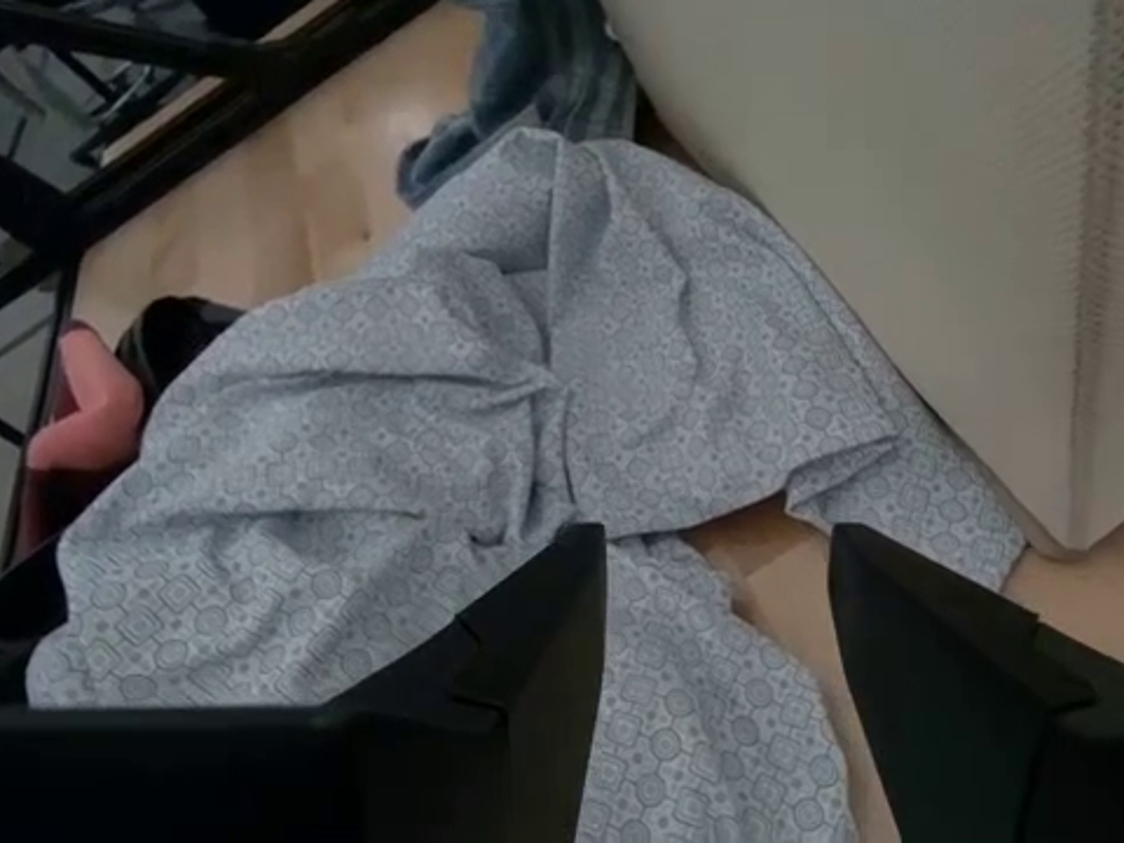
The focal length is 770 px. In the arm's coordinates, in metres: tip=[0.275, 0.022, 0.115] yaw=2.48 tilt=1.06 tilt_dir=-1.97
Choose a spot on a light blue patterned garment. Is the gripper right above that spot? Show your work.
Light blue patterned garment: at (432, 446)
Where the gripper would land: (874, 751)
Offset right in the image ≈ -0.103 m
Offset up in the image ≈ 0.079 m
Image right, in the arm's axes = (cos(yaw), sin(yaw)) = (cos(2.48), sin(2.48)) = (-0.789, 0.614)
Image up, in the arm's axes = (-sin(yaw), cos(yaw)) = (-0.614, -0.789)
Move = offset right × image right + offset up × image up = -0.103 × (-0.789, 0.614) + 0.079 × (-0.614, -0.789) = (0.033, -0.126) m
Target = tip + move = (0.275, 0.022) + (0.033, -0.126) = (0.308, -0.104) m
Distance to move = √(0.033² + (-0.126)²) = 0.130 m
Lined up (within 0.02 m)? 0.130 ≥ 0.02, so no
